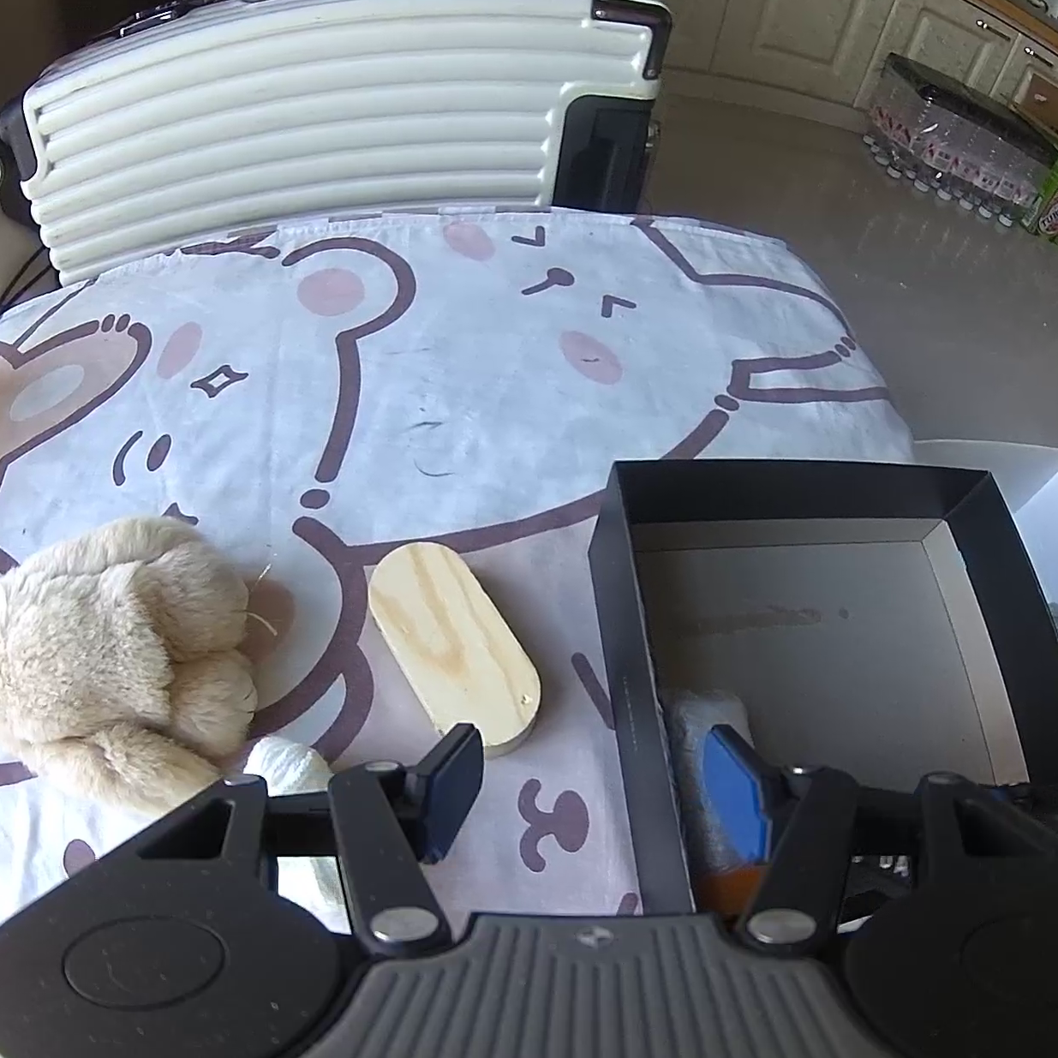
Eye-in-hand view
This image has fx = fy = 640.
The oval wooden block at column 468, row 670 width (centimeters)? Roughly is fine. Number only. 4
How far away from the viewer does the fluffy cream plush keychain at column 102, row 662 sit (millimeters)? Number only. 177
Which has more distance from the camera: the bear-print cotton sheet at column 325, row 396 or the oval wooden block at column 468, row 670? bear-print cotton sheet
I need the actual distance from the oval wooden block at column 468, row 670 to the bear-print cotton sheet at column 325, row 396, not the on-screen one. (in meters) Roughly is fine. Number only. 0.19
